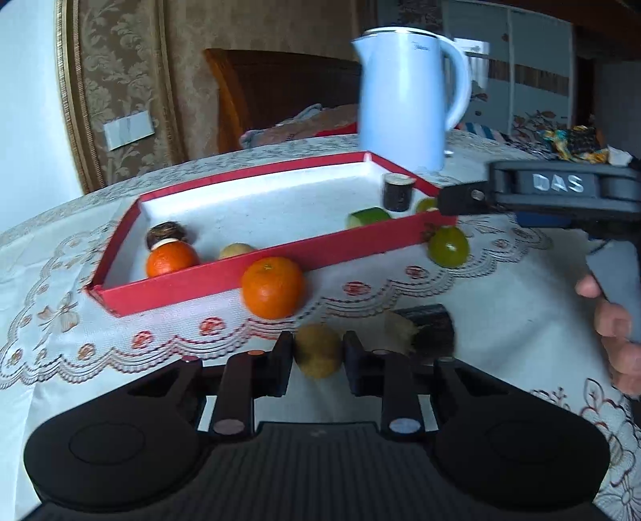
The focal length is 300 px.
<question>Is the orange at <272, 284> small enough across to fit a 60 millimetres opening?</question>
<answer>Yes.</answer>
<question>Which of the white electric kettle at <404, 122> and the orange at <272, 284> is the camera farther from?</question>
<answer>The white electric kettle.</answer>
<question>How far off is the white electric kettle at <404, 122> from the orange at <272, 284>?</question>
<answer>345 millimetres.</answer>
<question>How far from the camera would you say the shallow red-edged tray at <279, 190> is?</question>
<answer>367 millimetres.</answer>
